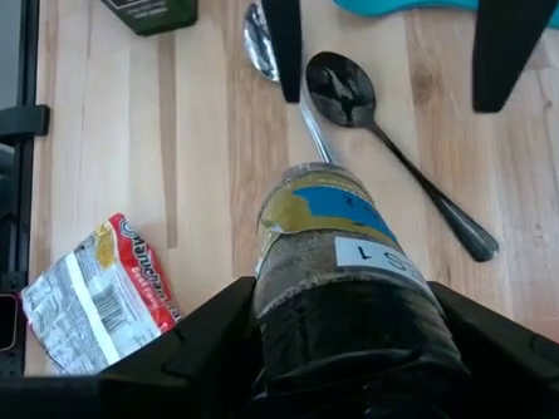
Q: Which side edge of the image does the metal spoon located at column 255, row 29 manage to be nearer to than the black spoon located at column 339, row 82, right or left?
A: Left.
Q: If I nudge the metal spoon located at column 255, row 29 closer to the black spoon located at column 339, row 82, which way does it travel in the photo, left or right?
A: Right.
